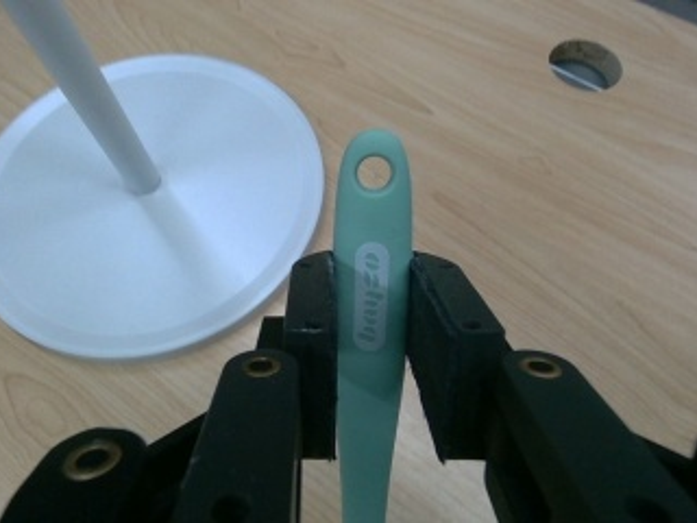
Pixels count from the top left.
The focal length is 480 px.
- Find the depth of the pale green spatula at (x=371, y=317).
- roughly 10.3 cm
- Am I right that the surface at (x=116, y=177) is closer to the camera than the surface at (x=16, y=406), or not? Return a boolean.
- false
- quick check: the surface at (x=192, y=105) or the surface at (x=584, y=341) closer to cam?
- the surface at (x=584, y=341)
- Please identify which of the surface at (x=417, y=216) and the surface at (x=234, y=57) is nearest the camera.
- the surface at (x=417, y=216)
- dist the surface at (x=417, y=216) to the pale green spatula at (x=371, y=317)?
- roughly 18.4 cm
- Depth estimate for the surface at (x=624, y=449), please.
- roughly 5.5 cm
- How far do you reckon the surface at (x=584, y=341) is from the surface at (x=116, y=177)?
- roughly 27.6 cm
